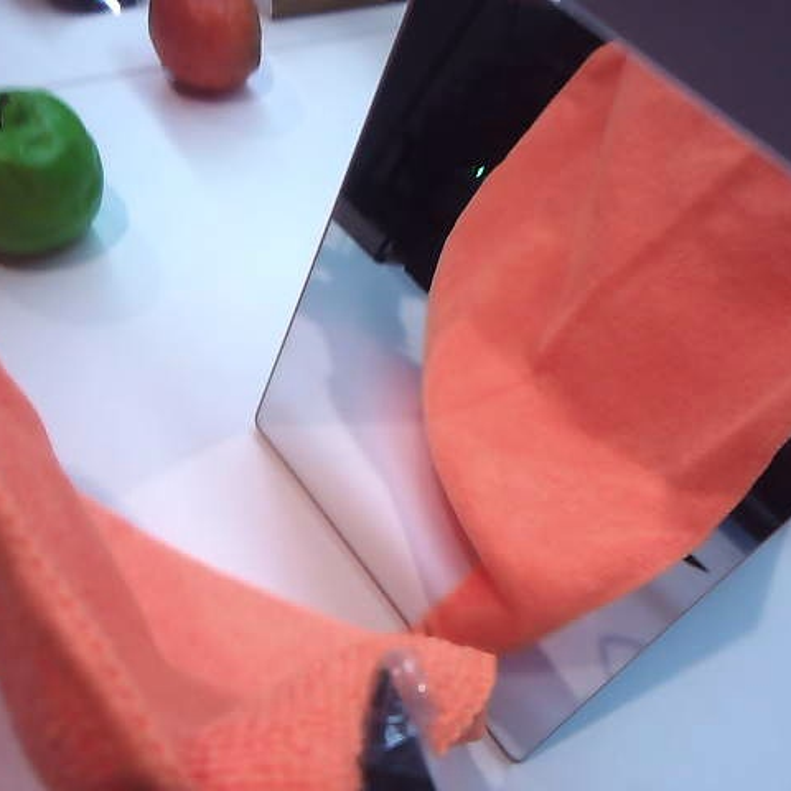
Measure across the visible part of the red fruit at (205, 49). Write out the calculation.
Real span ≈ 6.8 cm
Edge pixels: (155, 49), (261, 49)
Apparent span = 261 - 155 = 106 px
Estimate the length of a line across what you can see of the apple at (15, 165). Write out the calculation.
Real span ≈ 8.4 cm
Edge pixels: (0, 89), (33, 257)
Apparent span = √((33 - 0)² + (257 - 89)²) = 171 px
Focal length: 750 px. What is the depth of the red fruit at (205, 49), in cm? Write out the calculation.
Depth = focal length · real span / apparent span = 750 · 6.8 / 106 = 48.1 cm
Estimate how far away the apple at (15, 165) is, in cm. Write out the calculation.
Depth = focal length · real span / apparent span = 750 · 8.4 / 171 = 36.8 cm
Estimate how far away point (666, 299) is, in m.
0.205
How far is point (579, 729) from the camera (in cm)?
32.0
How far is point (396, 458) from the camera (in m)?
0.305
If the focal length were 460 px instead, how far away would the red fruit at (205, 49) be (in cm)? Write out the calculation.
Depth = focal length · real span / apparent span = 460 · 6.8 / 106 = 29.5 cm
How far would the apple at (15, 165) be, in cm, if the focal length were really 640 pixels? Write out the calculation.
Depth = focal length · real span / apparent span = 640 · 8.4 / 171 = 31.4 cm
